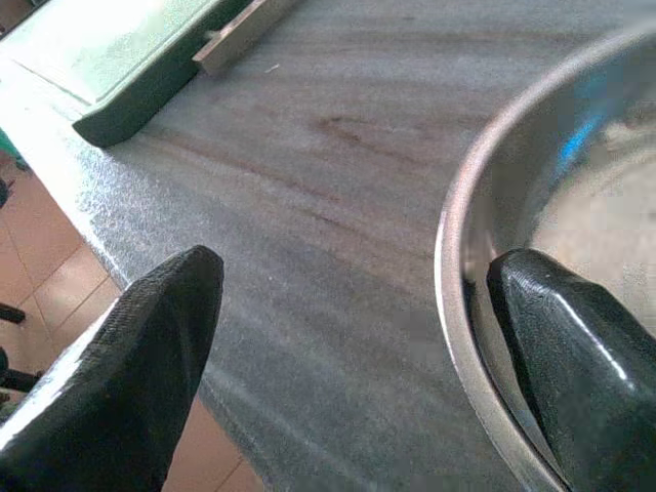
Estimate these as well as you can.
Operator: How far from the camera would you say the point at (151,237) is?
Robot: approximately 184 millimetres
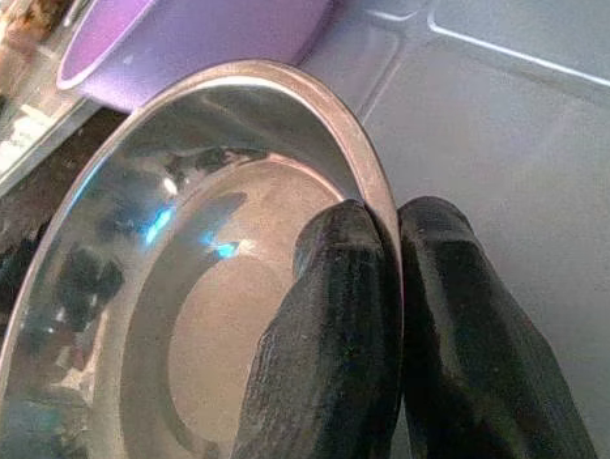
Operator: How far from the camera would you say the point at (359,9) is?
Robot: approximately 195 millimetres
